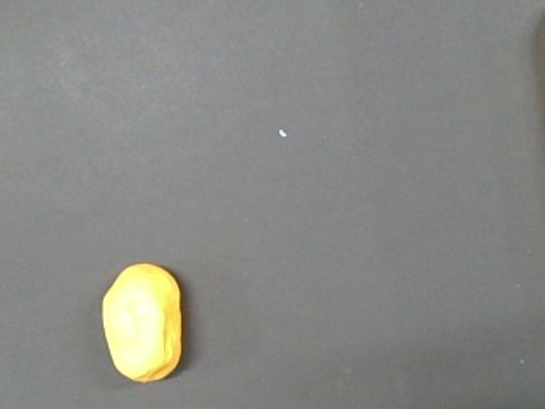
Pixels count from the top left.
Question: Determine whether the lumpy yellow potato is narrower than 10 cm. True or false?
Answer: true

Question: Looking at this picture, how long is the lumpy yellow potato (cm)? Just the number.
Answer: 9.1

